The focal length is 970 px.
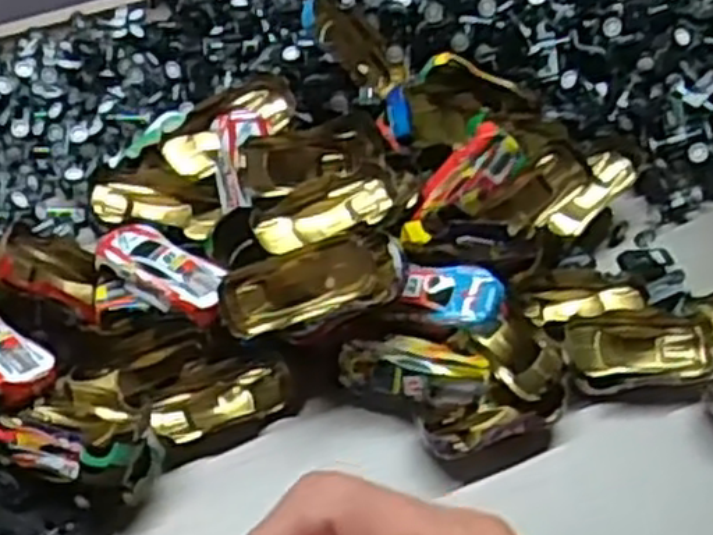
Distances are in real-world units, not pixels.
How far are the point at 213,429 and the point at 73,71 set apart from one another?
22.9cm

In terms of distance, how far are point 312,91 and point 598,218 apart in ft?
0.509

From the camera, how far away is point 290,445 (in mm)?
414

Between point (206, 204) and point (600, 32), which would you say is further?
point (600, 32)

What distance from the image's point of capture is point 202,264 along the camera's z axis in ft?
1.331

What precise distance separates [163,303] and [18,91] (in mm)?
187

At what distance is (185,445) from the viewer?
399mm

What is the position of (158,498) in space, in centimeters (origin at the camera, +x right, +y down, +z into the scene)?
(-8.1, 9.4, 39.2)

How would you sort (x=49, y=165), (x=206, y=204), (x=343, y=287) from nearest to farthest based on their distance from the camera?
1. (x=343, y=287)
2. (x=206, y=204)
3. (x=49, y=165)

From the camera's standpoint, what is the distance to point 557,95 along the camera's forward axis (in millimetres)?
519

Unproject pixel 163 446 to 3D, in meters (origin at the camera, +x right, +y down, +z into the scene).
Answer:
(-0.079, 0.074, 0.395)

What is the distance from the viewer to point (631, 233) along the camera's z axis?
49.4 cm

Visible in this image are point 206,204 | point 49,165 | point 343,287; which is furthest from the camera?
point 49,165

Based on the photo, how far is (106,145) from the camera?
19.92 inches

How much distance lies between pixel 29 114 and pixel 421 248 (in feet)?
0.751

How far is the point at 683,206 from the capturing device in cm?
50.3

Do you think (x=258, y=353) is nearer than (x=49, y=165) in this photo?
Yes

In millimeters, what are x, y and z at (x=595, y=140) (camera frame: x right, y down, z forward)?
(122, -65, 504)

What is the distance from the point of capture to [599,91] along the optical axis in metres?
0.524

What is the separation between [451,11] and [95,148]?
7.87 inches

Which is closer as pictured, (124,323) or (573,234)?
(124,323)

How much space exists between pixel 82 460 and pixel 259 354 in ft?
0.303

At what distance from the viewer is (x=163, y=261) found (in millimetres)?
402
